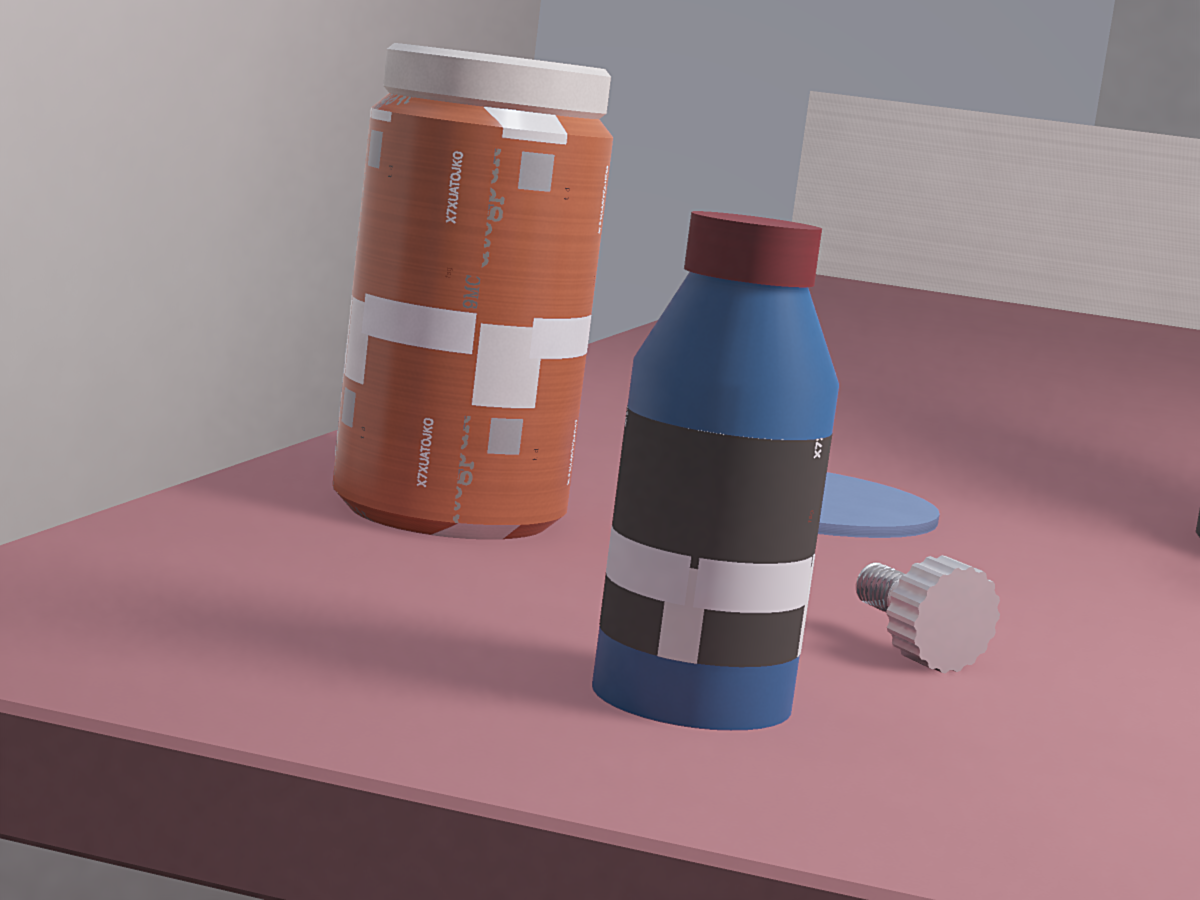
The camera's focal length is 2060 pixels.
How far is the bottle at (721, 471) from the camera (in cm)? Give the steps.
Actual span ≈ 11.5 cm
Endpoints: (687, 726), (757, 217)
Span in pixels = √((757 - 687)² + (726 - 217)²) = 514 px
Distance = focal length · actual span / span in pixels = 2060 · 11.5 / 514 = 46.1 cm
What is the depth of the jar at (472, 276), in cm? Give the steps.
Actual span ≈ 14.2 cm
Endpoints: (441, 535), (500, 56)
Span in pixels = √((500 - 441)² + (535 - 56)²) = 483 px
Distance = focal length · actual span / span in pixels = 2060 · 14.2 / 483 = 60.6 cm
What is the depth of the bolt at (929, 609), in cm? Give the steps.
Actual span ≈ 4.1 cm
Endpoints: (857, 580), (994, 635)
Span in pixels = √((994 - 857)² + (635 - 580)²) = 148 px
Distance = focal length · actual span / span in pixels = 2060 · 4.1 / 148 = 57.1 cm
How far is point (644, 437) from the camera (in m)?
0.463
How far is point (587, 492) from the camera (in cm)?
71.3
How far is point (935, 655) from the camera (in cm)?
53.4
